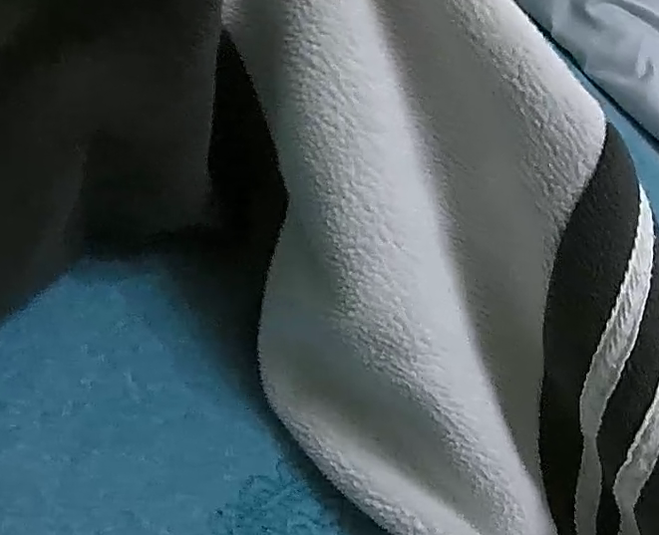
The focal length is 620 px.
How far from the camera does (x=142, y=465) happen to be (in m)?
0.19

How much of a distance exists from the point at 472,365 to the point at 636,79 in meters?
0.37

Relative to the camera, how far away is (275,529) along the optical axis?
0.19 metres

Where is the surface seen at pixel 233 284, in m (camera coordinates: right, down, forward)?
(-0.036, 0.006, 0.234)

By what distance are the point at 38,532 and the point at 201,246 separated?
12.1cm

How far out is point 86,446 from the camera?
18.7 cm

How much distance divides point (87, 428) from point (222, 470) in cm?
4.9

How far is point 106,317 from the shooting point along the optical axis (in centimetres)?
21.2

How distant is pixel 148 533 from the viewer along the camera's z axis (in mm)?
176

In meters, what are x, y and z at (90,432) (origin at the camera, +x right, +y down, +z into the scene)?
(-0.081, 0.051, 0.190)

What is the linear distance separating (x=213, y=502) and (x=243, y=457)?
0.02m

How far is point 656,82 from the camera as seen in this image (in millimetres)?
411

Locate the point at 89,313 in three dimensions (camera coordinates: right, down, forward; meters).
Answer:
(-0.087, 0.013, 0.211)

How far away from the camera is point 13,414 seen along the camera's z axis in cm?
18.3

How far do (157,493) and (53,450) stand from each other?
0.126ft

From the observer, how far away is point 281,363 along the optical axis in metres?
0.19

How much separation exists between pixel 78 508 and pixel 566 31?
44.8 cm

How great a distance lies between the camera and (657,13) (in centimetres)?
41.5
